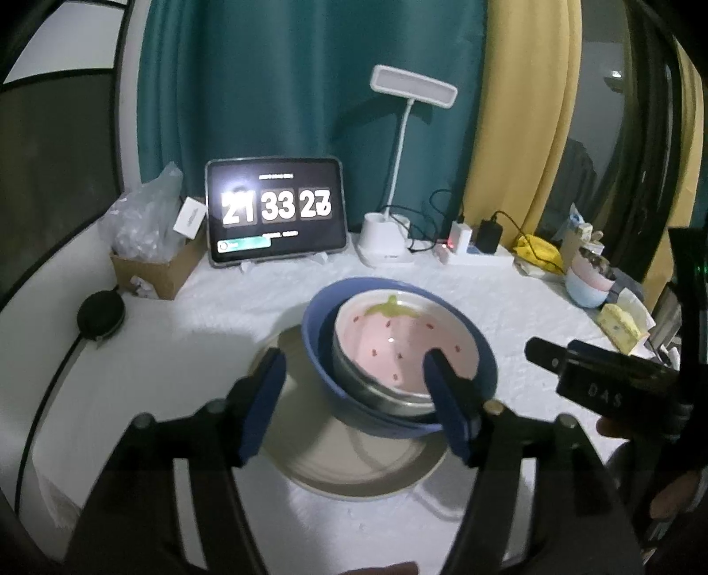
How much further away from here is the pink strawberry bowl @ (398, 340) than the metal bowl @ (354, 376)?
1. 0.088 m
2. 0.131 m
1

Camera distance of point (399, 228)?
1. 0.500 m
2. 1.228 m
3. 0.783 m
1

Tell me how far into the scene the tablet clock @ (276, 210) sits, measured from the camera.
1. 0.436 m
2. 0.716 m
1

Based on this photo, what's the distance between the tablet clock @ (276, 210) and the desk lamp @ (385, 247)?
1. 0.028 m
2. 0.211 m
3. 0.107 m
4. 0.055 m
2

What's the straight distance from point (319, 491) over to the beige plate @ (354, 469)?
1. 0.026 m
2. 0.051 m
2

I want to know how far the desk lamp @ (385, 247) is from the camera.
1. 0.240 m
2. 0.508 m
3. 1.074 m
2

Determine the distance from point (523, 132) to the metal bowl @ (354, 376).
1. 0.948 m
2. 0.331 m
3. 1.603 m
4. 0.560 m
4

